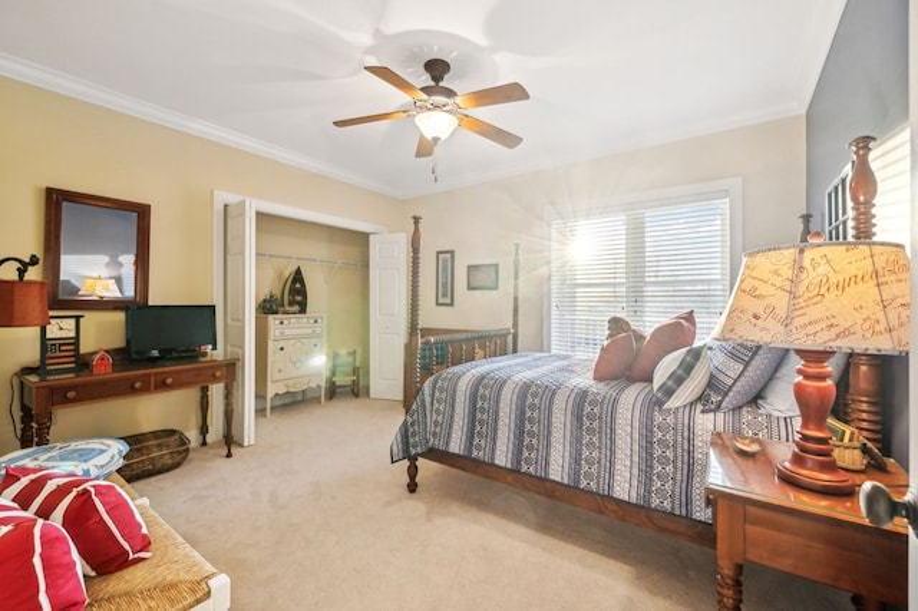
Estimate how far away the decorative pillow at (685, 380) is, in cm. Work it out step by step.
Endpoints: (681, 349), (681, 407)
True size ≈ 25.4 cm
Size in pixels = 407 − 349 = 58 px
Focal length ≈ 400 px
Distance from the camera = focal length × true size / size in pixels = 400 × 25.4 / 58 = 175.2 cm
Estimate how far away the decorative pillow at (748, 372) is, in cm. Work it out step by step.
Endpoints: (708, 352), (788, 352)
True size ≈ 33.0 cm
Size in pixels = 788 − 708 = 80 px
Distance from the camera = focal length × true size / size in pixels = 400 × 33.0 / 80 = 165.0 cm
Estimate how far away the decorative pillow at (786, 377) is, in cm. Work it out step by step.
Endpoints: (758, 408), (847, 354)
True size ≈ 42.5 cm
Size in pixels = √((847 − 758)² + (408 − 354)²) = 104 px
Distance from the camera = focal length × true size / size in pixels = 400 × 42.5 / 104 = 163.5 cm
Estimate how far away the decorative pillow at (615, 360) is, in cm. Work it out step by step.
Endpoints: (628, 332), (606, 381)
True size ≈ 29.2 cm
Size in pixels = √((628 − 606)² + (381 − 332)²) = 54 px
Distance from the camera = focal length × true size / size in pixels = 400 × 29.2 / 54 = 216.3 cm
